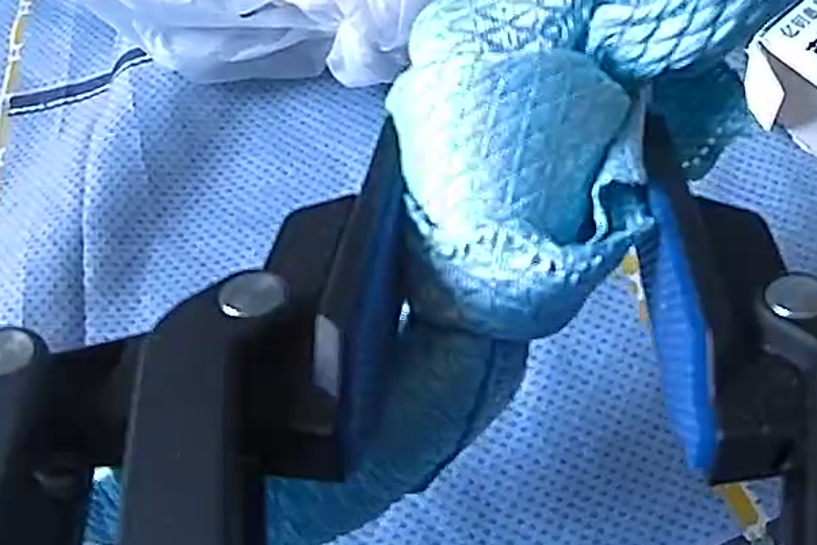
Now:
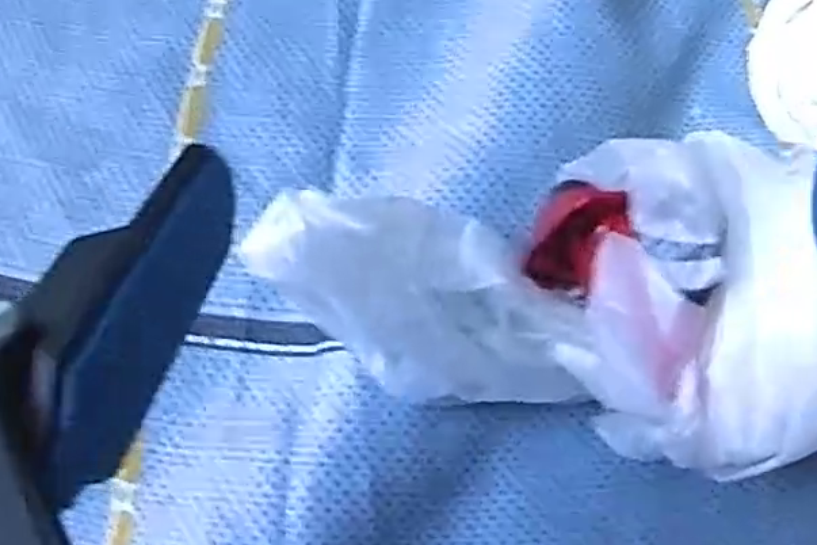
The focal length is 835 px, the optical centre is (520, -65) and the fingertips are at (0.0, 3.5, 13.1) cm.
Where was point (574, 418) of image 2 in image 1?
[310, 86]
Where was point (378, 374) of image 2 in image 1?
[148, 52]
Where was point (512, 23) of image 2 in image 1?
out of view
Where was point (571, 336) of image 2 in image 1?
out of view
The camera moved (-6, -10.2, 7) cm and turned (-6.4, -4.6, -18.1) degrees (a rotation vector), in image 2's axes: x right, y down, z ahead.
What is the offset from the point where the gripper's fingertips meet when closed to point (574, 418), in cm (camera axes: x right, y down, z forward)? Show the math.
In image 1: (310, 86)
Lens distortion: too large to triangulate
Estimated depth ≈ 15.2 cm
Right of the camera ≈ 1.1 cm
Down from the camera ≈ 10.0 cm
From the fingertips = (right, down, depth) - fingertips = (1.1, 10.0, 15.2) - (0.0, 3.5, 13.1) = (1.1, 6.5, 2.1) cm
Would the fingertips close on that exact spot? no
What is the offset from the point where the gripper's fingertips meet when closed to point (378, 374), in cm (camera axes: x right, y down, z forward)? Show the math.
In image 1: (148, 52)
Lens distortion: too large to triangulate
Estimated depth ≈ 14.1 cm
Right of the camera ≈ -2.7 cm
Down from the camera ≈ 8.3 cm
From the fingertips = (right, down, depth) - fingertips = (-2.7, 8.3, 14.1) - (0.0, 3.5, 13.1) = (-2.7, 4.8, 1.0) cm
Would the fingertips close on that exact spot? no
